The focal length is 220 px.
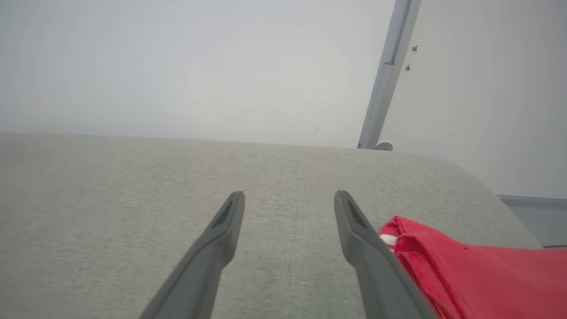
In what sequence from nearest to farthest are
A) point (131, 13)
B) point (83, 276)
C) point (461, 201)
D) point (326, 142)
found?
1. point (83, 276)
2. point (461, 201)
3. point (131, 13)
4. point (326, 142)

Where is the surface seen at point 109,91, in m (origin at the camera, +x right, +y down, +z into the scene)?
(-0.392, -0.154, 0.484)

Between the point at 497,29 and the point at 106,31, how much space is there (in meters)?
0.775

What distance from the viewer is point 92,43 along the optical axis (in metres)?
0.425

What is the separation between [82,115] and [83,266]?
1.634 feet

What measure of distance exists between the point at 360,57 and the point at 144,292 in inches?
19.83

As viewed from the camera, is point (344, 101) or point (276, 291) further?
point (344, 101)

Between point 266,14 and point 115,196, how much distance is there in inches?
15.24

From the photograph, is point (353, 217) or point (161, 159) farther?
point (161, 159)

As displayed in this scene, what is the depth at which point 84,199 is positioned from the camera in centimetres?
24.2

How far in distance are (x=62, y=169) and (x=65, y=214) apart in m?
0.105

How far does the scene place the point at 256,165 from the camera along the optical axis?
310 mm

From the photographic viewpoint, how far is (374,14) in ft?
1.341

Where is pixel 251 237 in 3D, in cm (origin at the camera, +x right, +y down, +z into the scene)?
(-3.1, 7.5, 21.3)

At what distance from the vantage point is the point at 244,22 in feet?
1.359

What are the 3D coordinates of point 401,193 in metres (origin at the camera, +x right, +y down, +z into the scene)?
(0.148, 0.043, 0.277)

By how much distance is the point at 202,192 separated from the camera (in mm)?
259

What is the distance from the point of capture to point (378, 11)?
1.336 ft

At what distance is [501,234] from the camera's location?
22.2cm

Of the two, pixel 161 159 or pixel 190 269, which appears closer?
pixel 190 269

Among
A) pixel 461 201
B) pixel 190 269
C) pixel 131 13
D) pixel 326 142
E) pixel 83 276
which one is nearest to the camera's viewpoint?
pixel 190 269

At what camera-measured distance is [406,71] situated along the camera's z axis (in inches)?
18.58

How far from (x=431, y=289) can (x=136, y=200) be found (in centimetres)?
28.2
